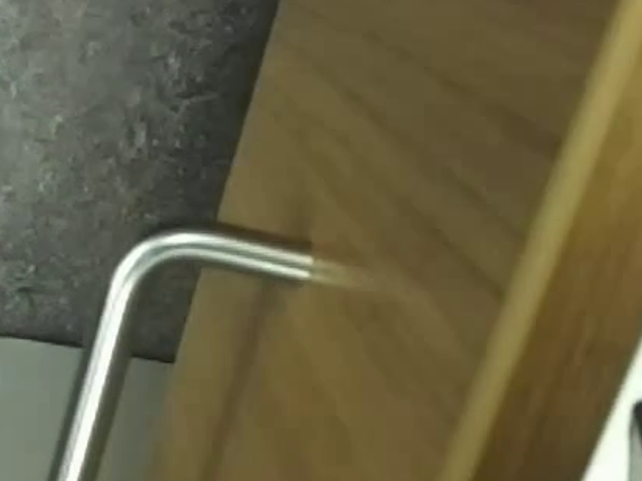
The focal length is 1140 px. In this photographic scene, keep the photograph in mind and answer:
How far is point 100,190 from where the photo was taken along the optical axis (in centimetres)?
93.1

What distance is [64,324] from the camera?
96.2 centimetres

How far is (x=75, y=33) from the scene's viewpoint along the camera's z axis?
0.89 metres

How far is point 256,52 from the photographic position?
3.008 ft

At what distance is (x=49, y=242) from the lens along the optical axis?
937 millimetres

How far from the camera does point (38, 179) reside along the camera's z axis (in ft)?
3.02

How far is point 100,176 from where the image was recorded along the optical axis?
92.7cm

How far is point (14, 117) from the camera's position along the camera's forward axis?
0.90m

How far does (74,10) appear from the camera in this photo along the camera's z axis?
0.89 meters
